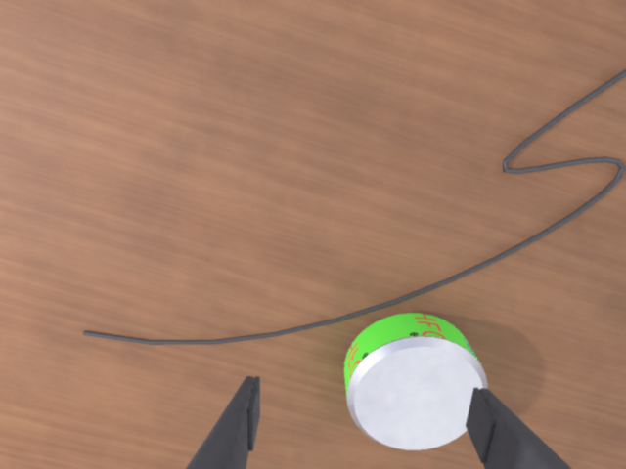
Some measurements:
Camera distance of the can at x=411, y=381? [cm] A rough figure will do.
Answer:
Depth: 24cm.
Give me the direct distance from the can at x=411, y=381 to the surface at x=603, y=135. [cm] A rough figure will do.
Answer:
18cm or so.
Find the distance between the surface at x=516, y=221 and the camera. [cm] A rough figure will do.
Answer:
It's roughly 24cm from the lens.
